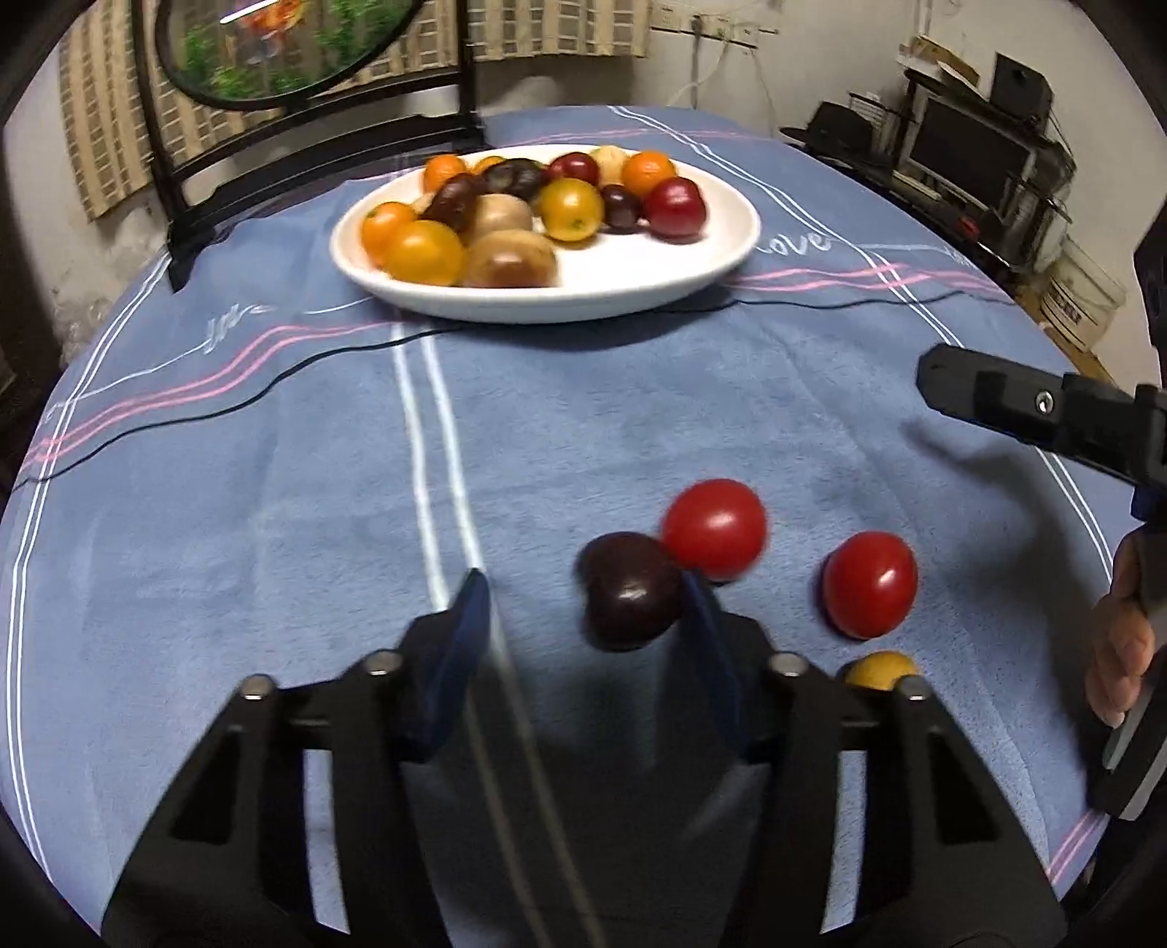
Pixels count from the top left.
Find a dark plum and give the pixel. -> x=632, y=600
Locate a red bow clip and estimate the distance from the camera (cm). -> I don't see any red bow clip in this image.
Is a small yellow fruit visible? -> Yes
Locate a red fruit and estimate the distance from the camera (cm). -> x=715, y=529, 12cm
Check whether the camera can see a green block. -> No
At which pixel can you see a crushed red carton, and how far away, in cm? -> This image doesn't seem to have a crushed red carton in it.
